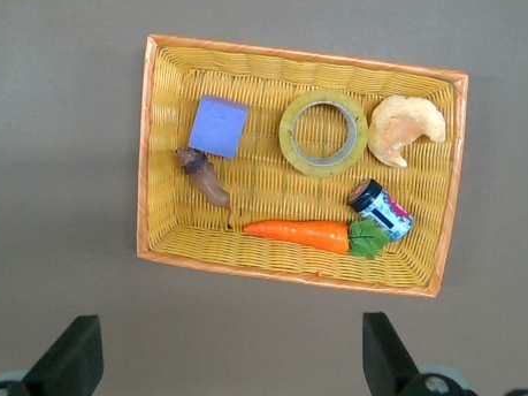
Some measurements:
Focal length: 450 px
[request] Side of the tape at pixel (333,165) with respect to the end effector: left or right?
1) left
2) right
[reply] 2
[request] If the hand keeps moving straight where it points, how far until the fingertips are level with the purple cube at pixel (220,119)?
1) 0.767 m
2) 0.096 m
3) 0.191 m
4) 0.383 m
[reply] 4
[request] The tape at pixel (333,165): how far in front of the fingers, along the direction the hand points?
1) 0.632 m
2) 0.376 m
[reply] 2
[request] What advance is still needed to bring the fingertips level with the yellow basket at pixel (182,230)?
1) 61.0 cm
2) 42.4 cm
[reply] 2
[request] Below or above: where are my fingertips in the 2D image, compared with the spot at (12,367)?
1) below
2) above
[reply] 2
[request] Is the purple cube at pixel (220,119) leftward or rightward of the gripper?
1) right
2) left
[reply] 2
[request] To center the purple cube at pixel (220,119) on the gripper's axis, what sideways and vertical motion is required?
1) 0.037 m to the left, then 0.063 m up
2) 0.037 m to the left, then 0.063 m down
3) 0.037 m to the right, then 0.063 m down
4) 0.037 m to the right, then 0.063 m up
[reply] 1
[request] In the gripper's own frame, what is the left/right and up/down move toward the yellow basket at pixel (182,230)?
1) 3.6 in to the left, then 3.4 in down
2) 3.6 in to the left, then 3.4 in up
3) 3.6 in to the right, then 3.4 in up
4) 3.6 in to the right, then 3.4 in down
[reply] 1
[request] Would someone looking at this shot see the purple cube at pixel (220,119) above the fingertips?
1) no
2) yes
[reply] 2
